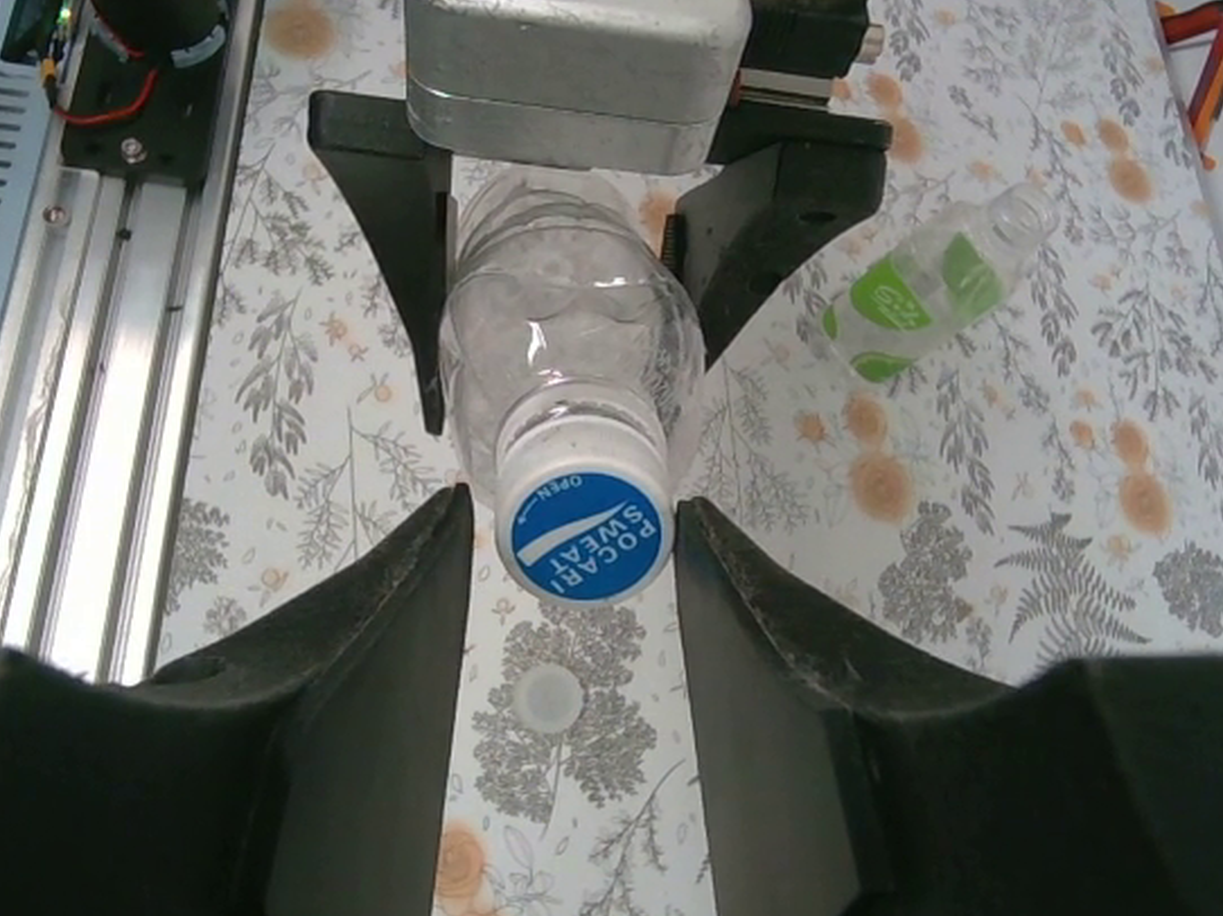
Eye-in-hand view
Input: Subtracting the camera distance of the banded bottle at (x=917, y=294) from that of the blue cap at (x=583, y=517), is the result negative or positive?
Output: negative
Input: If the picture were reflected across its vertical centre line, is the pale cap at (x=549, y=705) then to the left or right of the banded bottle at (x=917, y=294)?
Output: right
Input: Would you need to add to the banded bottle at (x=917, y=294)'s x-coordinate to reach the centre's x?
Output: no
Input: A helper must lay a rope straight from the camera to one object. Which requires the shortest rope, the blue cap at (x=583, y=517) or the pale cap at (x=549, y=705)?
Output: the blue cap
